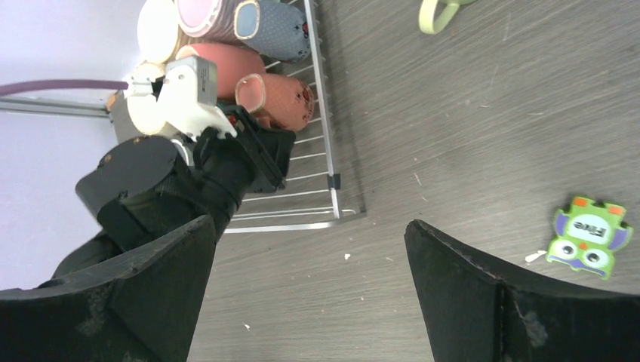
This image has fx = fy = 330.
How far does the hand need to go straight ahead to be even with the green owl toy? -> 7 cm
